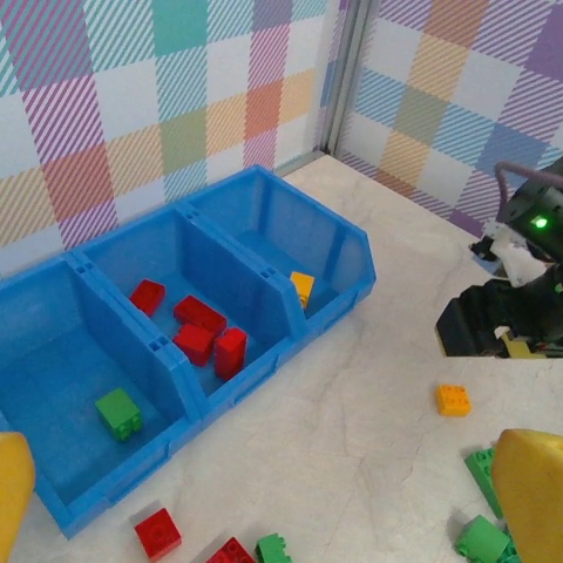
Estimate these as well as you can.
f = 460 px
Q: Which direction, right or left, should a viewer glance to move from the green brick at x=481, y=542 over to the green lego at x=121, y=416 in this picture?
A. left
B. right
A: A
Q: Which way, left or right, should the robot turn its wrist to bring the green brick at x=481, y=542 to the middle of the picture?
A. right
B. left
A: A
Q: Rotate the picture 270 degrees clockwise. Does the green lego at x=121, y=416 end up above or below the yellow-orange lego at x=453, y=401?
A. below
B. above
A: A
